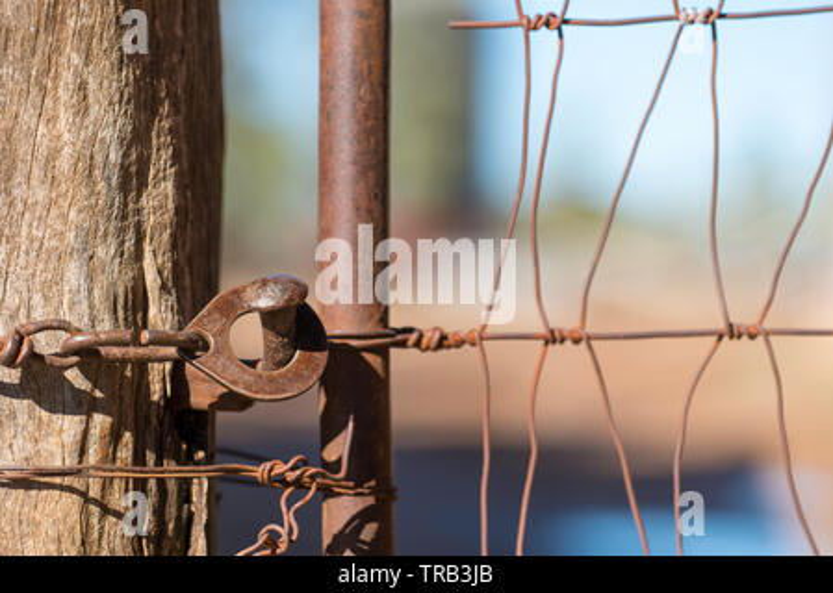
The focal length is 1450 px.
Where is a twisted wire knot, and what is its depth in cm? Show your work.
Position in the image: (440, 340)
Edge pixels: (405, 343), (477, 340)
Size in the image = √((477 − 405)² + (343 − 340)²) = 72 px
True size ≈ 3.2 cm
Depth = focal length × true size ÷ size in the image = 1450 × 3.2 ÷ 72 = 64.4 cm
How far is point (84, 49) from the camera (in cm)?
58.6
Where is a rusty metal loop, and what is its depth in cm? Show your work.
Position in the image: (238, 369)
Edge pixels: (147, 334), (327, 353)
Size in the image = √((327 − 147)² + (353 − 334)²) = 181 px
True size ≈ 7.3 cm
Depth = focal length × true size ÷ size in the image = 1450 × 7.3 ÷ 181 = 58.5 cm
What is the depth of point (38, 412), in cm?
58.7
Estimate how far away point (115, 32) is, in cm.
59.0
